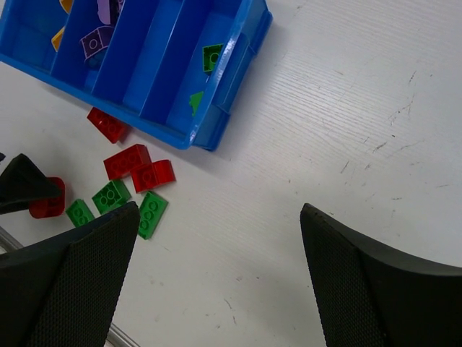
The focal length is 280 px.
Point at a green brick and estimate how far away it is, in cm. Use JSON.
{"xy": [153, 207], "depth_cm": 40.4}
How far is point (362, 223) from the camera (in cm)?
32.2
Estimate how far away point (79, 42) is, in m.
0.406
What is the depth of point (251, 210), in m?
0.364
